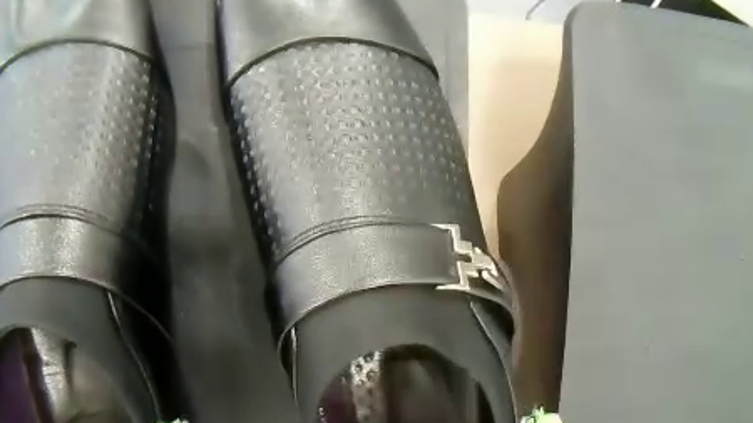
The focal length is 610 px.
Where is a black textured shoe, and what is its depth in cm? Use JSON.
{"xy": [392, 303], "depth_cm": 17.1}
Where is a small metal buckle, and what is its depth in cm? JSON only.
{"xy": [474, 261], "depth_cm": 19.0}
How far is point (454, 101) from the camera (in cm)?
25.0
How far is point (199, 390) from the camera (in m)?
0.27
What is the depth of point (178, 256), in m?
0.26
